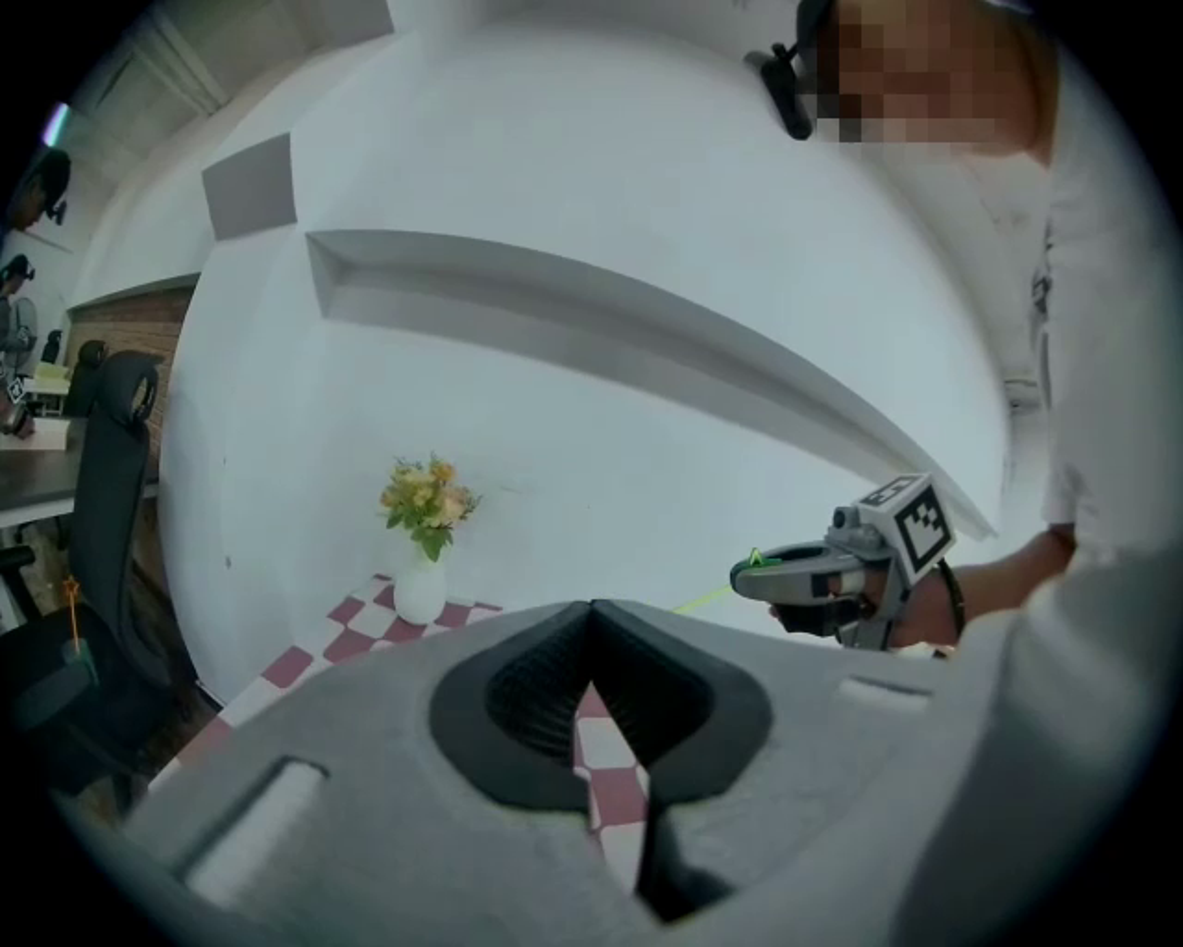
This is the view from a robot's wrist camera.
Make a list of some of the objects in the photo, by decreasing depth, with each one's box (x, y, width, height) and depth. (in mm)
- white vase: [394, 544, 53, 81], 450 mm
- yellow flower bouquet: [381, 453, 100, 109], 409 mm

